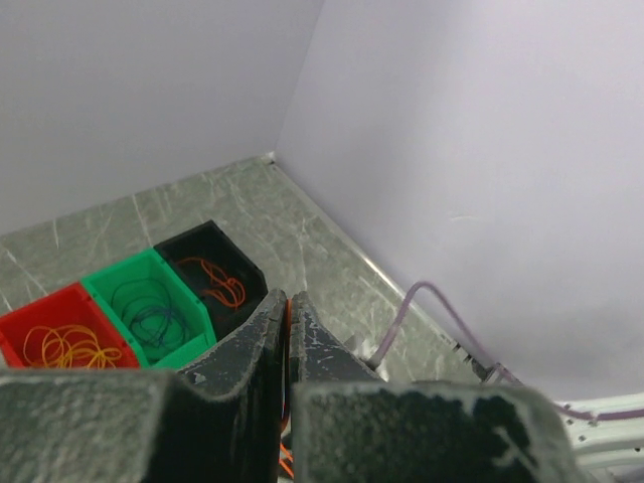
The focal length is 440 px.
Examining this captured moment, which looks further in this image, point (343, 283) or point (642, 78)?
point (343, 283)

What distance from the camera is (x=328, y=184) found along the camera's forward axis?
1021 mm

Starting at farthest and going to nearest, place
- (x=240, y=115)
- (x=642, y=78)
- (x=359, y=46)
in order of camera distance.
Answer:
(x=240, y=115) > (x=359, y=46) > (x=642, y=78)

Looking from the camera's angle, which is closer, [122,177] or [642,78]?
[642,78]

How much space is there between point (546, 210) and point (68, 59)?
0.753 metres

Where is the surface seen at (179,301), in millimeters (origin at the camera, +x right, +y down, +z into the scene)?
(-226, 95, 681)

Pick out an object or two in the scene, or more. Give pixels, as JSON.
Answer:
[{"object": "thin red-orange cable", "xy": [288, 322]}]

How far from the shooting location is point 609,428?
46.9 cm

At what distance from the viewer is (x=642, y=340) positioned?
0.693m

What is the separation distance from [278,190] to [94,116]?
43.1cm

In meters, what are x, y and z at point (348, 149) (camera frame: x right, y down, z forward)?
(0.056, -0.198, 0.942)

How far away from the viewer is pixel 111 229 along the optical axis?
0.780m

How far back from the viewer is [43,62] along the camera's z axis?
562mm

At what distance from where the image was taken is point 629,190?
0.629 metres

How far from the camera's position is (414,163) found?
847 millimetres

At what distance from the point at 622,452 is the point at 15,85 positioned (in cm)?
86.5

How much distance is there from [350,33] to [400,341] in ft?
1.964

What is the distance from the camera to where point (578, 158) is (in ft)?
2.157
